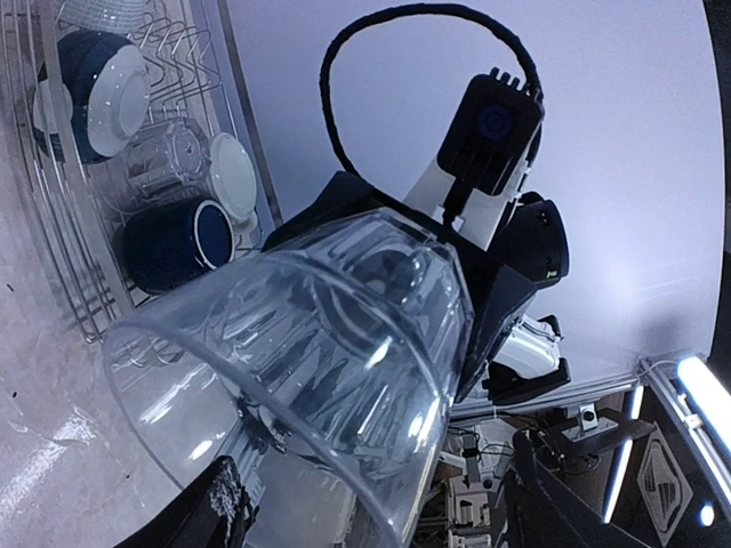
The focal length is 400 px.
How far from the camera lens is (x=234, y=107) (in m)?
0.493

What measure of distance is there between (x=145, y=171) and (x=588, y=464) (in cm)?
81.4

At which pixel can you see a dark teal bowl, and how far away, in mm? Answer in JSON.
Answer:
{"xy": [97, 86], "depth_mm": 215}

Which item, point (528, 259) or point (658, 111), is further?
point (658, 111)

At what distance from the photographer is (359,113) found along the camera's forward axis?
630 mm

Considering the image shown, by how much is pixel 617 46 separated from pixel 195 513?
78.3 cm

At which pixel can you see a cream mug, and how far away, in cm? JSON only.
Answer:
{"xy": [234, 177], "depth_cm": 41.8}

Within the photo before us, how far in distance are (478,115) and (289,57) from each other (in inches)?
21.43

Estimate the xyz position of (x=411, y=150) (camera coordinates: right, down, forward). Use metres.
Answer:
(0.074, -0.205, 0.642)

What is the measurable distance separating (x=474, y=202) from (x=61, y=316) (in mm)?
336

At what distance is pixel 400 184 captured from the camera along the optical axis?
66.5cm

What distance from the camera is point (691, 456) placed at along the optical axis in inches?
20.36

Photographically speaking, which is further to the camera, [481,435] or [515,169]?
[481,435]

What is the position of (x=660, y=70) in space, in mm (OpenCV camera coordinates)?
(520, -362, 517)

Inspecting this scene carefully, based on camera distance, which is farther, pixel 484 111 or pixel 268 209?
pixel 268 209

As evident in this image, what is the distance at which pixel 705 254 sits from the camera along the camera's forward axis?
0.622m

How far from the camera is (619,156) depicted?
1.947 ft

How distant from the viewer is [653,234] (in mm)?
630

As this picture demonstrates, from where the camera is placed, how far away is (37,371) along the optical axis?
242 millimetres
